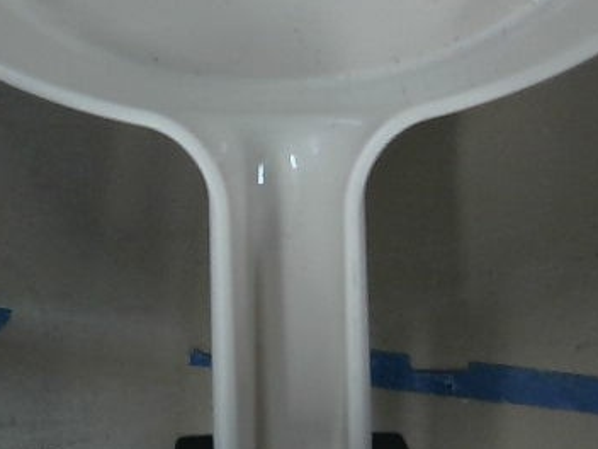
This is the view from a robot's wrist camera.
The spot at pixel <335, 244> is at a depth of 6in.
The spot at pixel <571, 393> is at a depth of 9in.
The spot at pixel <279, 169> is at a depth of 6in.
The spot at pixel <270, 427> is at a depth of 6in.
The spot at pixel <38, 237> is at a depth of 8in.
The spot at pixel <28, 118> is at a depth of 8in.
